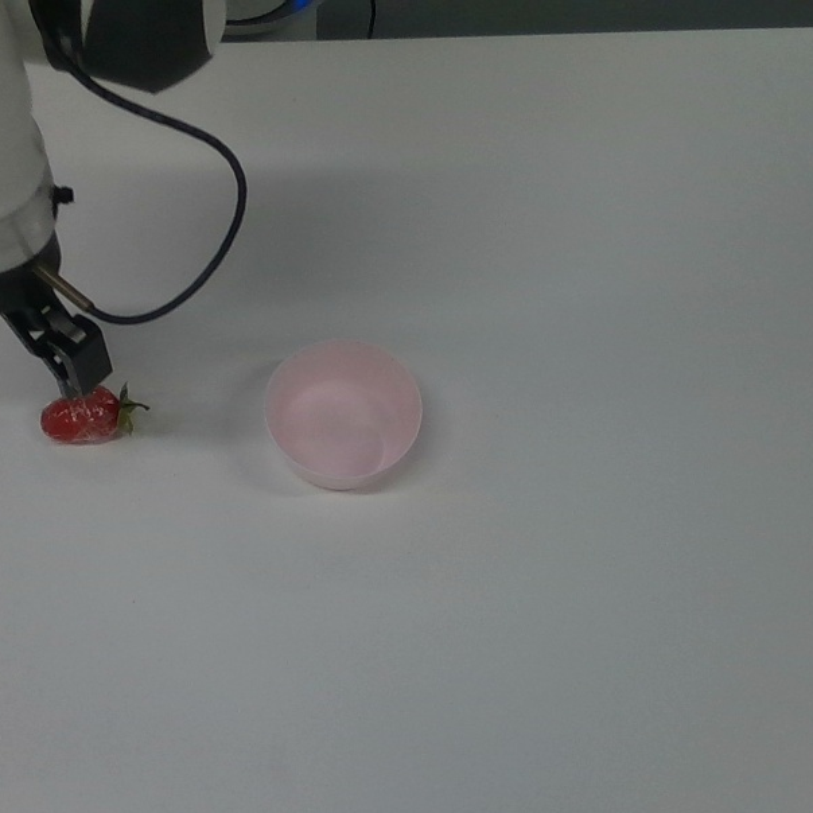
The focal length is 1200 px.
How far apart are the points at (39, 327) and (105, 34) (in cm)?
20.7
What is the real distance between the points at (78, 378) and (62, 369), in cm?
2.8
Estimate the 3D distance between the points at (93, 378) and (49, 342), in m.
0.036
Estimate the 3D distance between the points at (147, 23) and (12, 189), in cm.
10.9
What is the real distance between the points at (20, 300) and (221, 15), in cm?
21.0
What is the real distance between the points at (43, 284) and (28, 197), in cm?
9.0
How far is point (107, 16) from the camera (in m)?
0.590
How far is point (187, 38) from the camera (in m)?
0.606
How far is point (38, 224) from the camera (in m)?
0.660
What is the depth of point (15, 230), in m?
0.645
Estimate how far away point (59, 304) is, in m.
0.746
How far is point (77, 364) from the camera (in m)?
0.749
